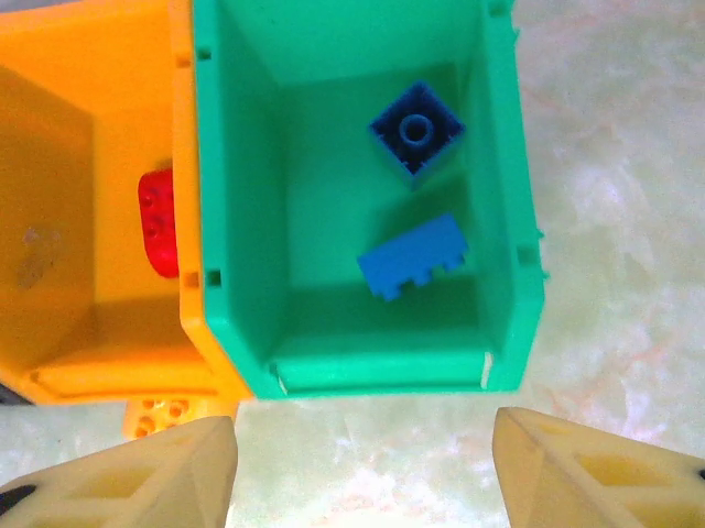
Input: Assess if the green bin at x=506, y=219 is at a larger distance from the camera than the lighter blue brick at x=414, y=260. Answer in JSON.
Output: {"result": false}
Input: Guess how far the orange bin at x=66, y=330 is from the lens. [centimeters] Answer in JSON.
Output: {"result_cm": 23}
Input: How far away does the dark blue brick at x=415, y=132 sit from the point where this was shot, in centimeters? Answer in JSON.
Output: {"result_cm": 19}
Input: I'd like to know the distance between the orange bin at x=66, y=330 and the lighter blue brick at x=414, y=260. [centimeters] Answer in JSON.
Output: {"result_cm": 19}
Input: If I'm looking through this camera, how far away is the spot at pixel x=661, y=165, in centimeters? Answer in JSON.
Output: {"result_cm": 21}
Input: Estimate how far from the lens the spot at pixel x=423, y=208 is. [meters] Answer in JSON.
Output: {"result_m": 0.23}
